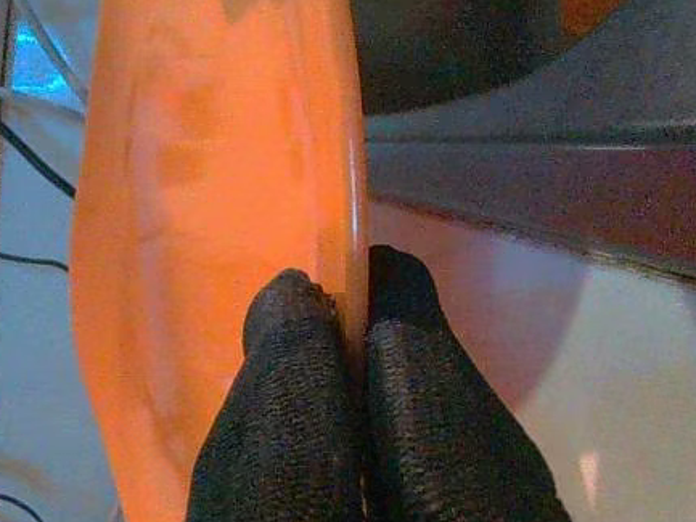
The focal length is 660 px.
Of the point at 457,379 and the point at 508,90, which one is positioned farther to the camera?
the point at 508,90

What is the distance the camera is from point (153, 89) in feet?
0.70

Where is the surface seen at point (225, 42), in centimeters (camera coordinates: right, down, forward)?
(-3.4, -6.1, 17.6)

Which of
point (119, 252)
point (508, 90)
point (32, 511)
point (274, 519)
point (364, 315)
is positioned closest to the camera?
point (274, 519)

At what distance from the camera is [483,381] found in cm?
7.3

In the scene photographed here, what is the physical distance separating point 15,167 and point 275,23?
14.85 inches

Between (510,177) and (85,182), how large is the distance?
180mm

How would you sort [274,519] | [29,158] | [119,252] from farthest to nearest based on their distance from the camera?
1. [29,158]
2. [119,252]
3. [274,519]

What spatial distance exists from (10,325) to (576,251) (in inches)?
18.26

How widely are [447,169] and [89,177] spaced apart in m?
0.15

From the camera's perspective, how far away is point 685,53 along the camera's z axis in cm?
11.1

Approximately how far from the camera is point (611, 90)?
0.13 metres

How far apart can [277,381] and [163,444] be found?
0.15 metres

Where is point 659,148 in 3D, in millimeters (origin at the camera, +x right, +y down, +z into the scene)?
(51, -19, 111)

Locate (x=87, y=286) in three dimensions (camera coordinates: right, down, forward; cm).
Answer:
(-10.6, 1.1, 25.4)

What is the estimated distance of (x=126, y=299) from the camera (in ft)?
0.77

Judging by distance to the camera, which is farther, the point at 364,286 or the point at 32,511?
the point at 32,511

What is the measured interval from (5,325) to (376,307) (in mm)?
476

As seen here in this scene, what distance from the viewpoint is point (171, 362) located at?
0.21 m

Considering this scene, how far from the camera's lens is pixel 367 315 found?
0.08 m

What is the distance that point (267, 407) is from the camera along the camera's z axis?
0.07 m

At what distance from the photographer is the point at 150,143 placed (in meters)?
0.22

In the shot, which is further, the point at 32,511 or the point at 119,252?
the point at 32,511
